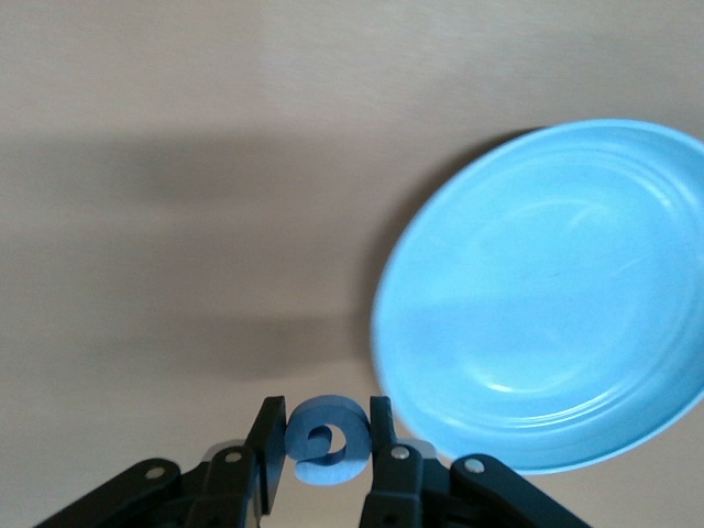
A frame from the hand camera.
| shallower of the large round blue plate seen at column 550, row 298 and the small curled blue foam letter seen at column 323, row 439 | The small curled blue foam letter. |
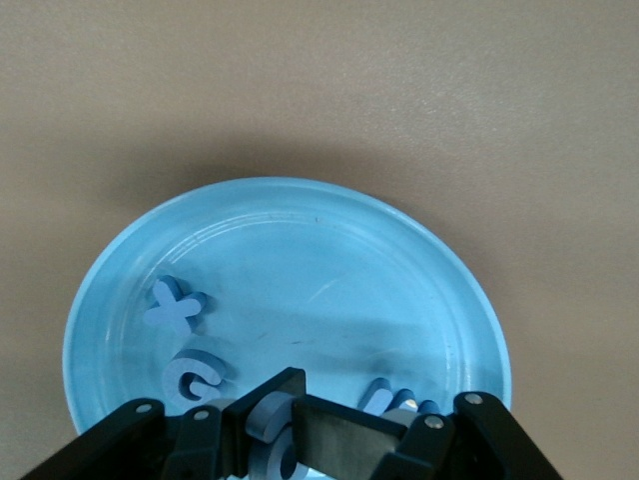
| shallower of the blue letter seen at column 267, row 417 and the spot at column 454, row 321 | The blue letter seen at column 267, row 417. |
